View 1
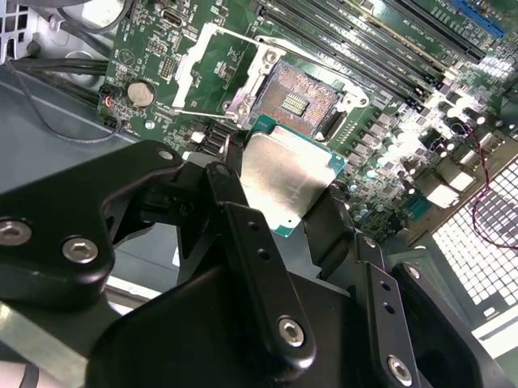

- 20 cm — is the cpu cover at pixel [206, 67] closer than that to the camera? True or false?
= false
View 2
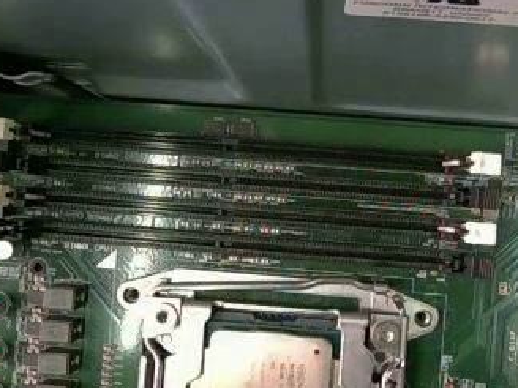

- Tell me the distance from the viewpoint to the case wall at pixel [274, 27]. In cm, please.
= 11.2
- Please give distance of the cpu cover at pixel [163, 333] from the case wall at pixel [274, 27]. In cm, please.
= 12.0
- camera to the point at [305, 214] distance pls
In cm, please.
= 20.0
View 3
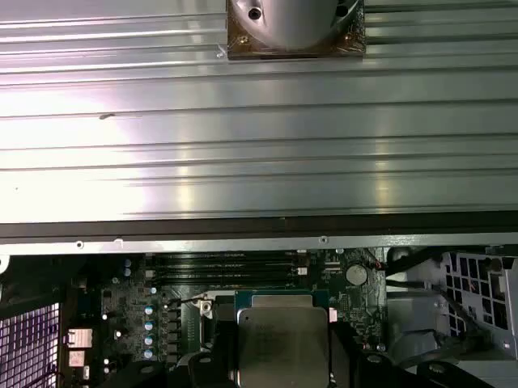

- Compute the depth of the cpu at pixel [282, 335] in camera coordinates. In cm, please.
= 14.7
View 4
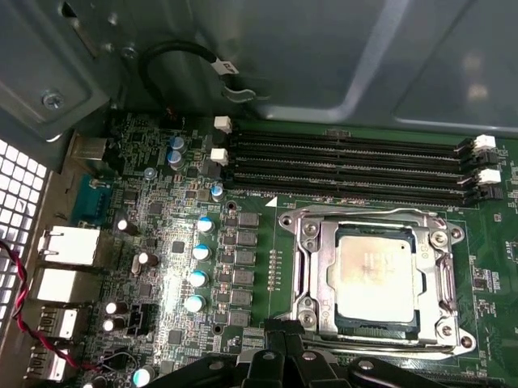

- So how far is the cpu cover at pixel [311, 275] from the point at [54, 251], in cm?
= 12.4
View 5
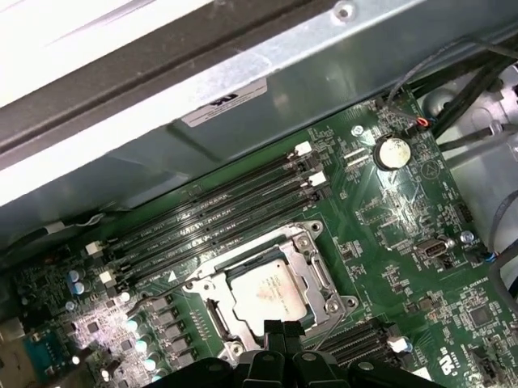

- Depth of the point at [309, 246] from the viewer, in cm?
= 20.9
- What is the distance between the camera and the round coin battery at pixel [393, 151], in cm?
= 20.6
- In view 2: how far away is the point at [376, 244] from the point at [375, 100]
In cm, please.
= 4.8
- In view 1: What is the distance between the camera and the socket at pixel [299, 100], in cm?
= 25.7
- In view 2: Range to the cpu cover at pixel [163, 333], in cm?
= 20.1
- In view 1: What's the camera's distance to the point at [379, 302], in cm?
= 8.7
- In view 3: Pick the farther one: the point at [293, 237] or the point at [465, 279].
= point at [465, 279]
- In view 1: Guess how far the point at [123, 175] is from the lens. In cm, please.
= 8.9
